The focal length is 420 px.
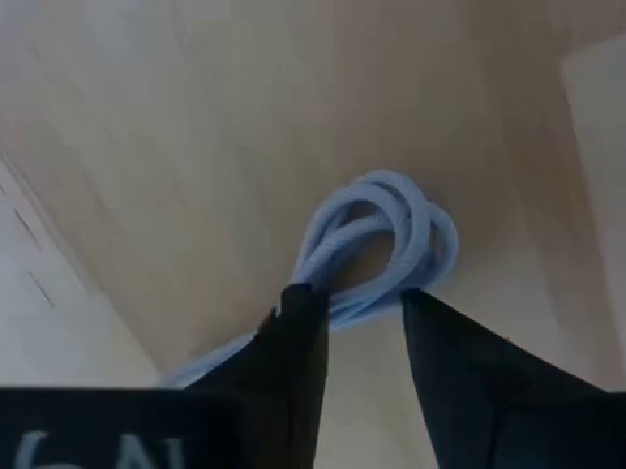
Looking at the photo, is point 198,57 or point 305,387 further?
point 198,57

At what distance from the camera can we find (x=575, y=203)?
0.090 m

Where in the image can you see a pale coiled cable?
(376,250)

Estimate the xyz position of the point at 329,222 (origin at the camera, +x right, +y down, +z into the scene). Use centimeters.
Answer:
(0.4, -0.3, 10.2)

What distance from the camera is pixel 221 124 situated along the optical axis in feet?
0.323

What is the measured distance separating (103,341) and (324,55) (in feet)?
0.353

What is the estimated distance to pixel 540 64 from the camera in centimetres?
8.1

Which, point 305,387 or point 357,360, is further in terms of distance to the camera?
point 357,360

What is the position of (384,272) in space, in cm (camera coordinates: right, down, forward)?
(1.7, 0.9, 10.2)

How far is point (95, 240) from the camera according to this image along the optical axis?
0.119m

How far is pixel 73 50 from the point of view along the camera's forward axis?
0.322 feet

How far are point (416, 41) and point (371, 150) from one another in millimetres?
24

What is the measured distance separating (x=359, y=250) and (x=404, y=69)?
0.043 metres

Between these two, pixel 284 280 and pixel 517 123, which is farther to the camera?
pixel 284 280

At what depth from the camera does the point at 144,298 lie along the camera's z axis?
124 millimetres

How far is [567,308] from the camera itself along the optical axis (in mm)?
100

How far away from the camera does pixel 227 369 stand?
0.066m

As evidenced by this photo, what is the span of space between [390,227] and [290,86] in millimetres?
39
